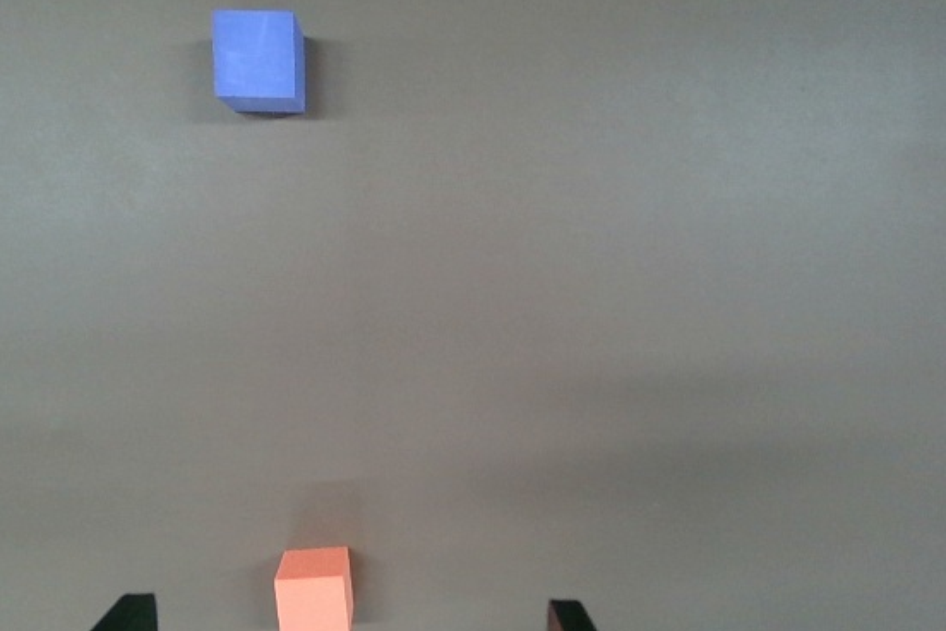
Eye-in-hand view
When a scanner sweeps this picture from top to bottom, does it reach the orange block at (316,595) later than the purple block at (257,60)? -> yes
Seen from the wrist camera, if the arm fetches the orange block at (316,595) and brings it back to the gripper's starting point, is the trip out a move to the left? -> yes
